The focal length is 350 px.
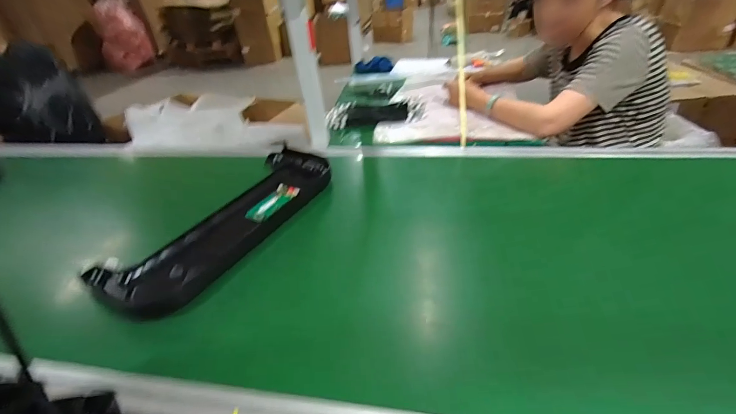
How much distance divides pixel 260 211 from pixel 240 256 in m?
0.132

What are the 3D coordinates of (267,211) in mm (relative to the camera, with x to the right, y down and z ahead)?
(-208, 9, 729)

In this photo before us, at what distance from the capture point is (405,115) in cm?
103.0

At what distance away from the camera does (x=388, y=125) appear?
1.021m

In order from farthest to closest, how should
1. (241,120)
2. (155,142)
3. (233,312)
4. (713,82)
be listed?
(713,82)
(241,120)
(155,142)
(233,312)

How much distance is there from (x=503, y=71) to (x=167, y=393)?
1275 mm

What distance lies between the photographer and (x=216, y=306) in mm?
554

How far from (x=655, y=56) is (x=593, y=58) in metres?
0.135

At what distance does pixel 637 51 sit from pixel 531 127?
0.293 metres

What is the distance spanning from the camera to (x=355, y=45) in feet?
5.024

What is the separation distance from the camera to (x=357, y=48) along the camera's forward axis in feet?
5.040

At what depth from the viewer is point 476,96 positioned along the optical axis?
0.988 meters

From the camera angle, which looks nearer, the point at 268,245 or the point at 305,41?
the point at 268,245

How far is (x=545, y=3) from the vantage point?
0.868 metres

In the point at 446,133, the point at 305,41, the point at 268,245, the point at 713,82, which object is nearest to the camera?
the point at 268,245

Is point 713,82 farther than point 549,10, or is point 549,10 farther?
point 713,82

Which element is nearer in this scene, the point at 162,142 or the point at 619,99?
the point at 619,99

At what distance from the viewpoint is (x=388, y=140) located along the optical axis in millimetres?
944

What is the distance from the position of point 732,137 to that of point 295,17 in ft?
8.073

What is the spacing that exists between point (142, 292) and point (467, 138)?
2.538ft

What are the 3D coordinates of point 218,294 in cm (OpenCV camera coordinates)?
(-23.9, 14.0, 56.2)

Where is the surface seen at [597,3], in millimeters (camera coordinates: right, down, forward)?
(548, -487, 841)

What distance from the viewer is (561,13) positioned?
0.854 meters
